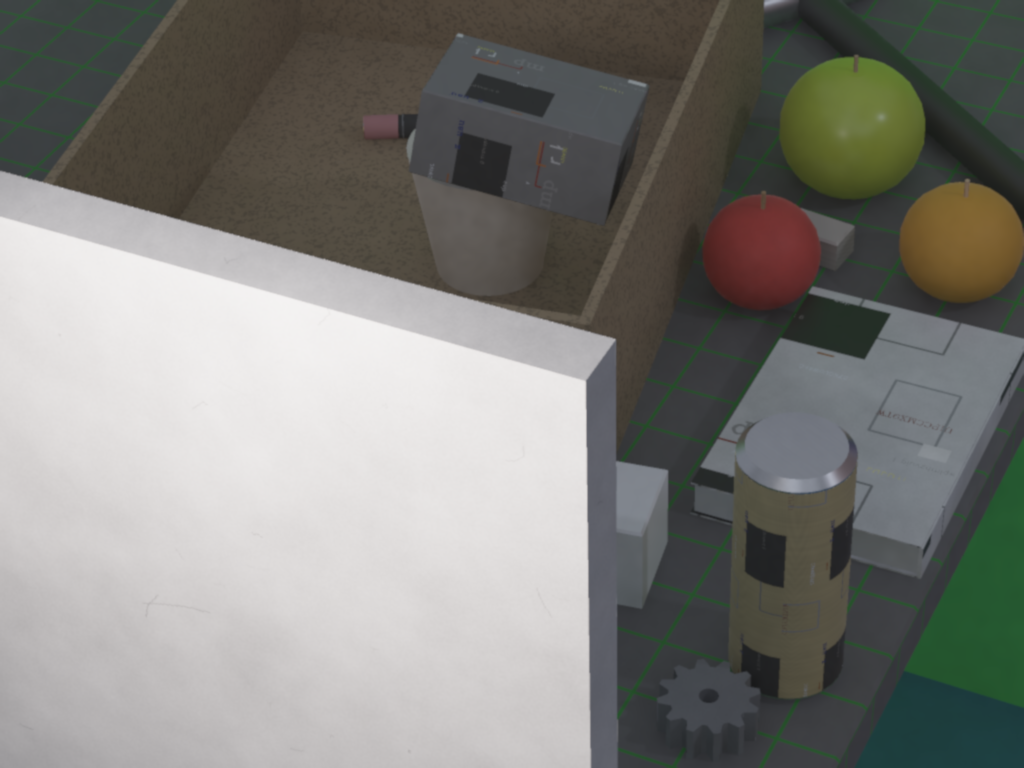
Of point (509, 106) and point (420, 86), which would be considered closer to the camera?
point (509, 106)

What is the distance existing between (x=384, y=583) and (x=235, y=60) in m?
0.816

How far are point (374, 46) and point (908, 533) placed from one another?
55.5cm

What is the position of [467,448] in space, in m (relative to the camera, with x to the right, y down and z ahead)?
(-0.013, 0.018, 0.751)

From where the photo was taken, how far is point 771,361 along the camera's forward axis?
1.375 m

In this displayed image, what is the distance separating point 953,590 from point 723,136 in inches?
29.33

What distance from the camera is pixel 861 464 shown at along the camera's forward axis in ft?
4.296

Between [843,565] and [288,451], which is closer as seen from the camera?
[288,451]

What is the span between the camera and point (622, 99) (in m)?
1.375

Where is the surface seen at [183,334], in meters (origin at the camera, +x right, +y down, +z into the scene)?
(-0.096, -0.015, 0.776)

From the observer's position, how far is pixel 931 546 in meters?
1.280

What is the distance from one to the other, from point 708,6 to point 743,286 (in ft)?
0.791

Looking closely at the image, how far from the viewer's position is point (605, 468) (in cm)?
74.9

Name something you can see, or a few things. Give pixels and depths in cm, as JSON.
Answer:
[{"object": "book", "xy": [893, 411], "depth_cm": 134.1}, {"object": "can", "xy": [791, 553], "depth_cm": 115.2}]

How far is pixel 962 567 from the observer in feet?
6.977

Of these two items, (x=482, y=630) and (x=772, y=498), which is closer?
(x=482, y=630)

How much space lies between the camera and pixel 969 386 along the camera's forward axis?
4.443 feet

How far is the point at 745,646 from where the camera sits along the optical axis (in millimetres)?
1201
